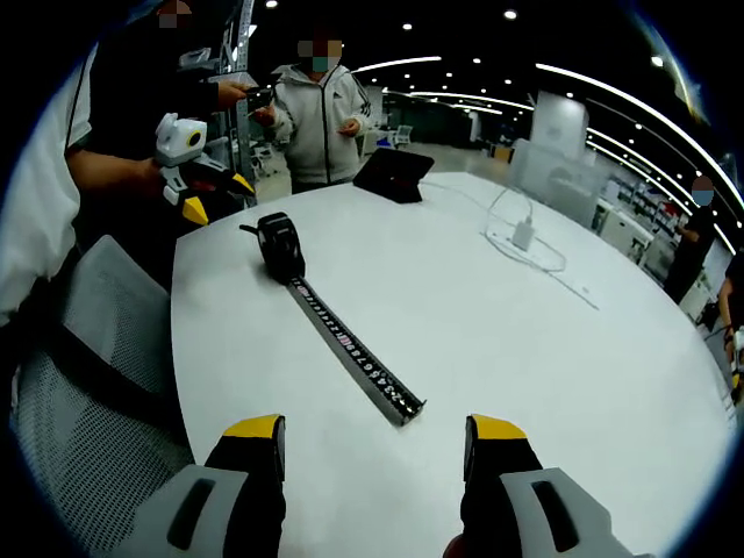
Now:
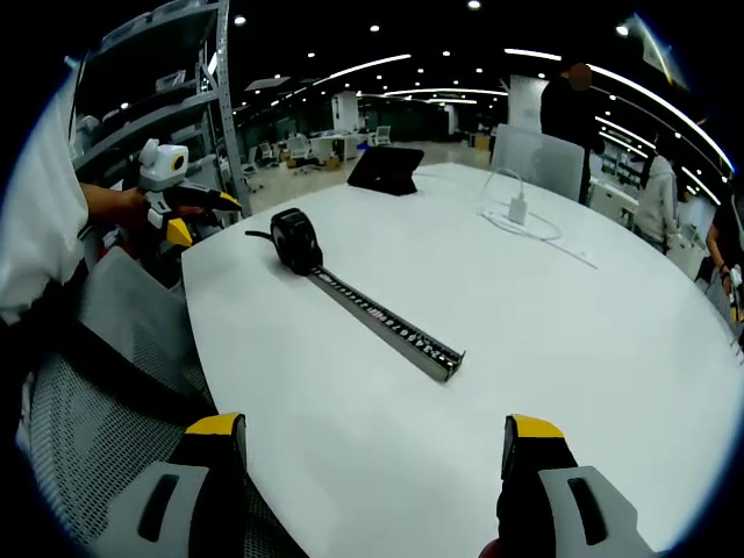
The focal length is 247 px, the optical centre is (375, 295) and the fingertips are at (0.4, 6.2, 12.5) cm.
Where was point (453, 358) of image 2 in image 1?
[413, 404]
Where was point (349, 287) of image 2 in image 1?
[324, 306]
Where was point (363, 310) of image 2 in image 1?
[332, 334]
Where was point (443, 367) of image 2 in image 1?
[400, 413]
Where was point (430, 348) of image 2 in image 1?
[392, 388]
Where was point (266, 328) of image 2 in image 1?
[238, 338]
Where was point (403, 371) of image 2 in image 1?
[362, 406]
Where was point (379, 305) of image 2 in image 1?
[349, 331]
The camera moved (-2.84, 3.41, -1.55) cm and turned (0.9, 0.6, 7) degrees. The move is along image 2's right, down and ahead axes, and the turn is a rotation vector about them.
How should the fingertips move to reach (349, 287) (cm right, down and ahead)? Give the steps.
Match in image 1: (324, 306)
Lens distortion: small
Corrected for the turn = (324, 306) rotated by (-0.9, -0.6, -7) degrees = (323, 316)
Parallax in y = 316 - 287 = 29 px
Pixels from centre = 316 - 295 = 21 px
Depth = (focal length × move down - pixels from centre × move ahead) / parallax = (247 × 3.41 - 21 × (-1.55)) / 29 = (842.27 - (-32.55)) / 29 = 874.82 / 29 = 30.2 cm
Right of the camera = (x - centre x) × depth / focal length = (349 - 375) × 30.2 / 247 = -3.2 cm
Down from the camera = (y - centre y) × depth / focal length = (287 - 295) × 30.2 / 247 = -1.0 cm
From the fingertips = (right, down, depth) - fingertips = (-3.2, -1.0, 30.2) - (0.4, 6.2, 12.5) = (-3.6, -7.2, 17.7) cm
Is that point where the fingertips would close? no
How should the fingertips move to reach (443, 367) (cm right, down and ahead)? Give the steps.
Match in image 1: (400, 413)
Lens distortion: too large to triangulate
Depth by eye ≈ 20.2 cm
Right of the camera ≈ 5.9 cm
Down from the camera ≈ 6.3 cm
From the fingertips = (right, down, depth) - fingertips = (5.9, 6.3, 20.2) - (0.4, 6.2, 12.5) = (5.5, 0.1, 7.7) cm
Is that point where the fingertips would close? no
